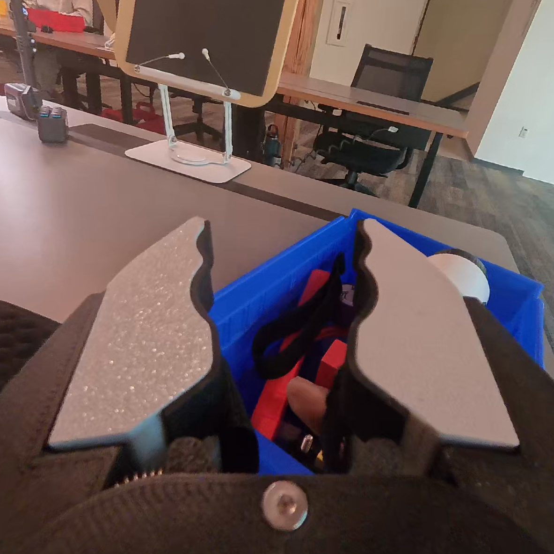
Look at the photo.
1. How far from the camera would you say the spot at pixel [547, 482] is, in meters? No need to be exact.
0.06
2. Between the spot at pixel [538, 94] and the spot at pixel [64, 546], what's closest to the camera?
spot at pixel [64, 546]
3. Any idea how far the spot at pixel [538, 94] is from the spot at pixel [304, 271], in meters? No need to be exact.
4.80
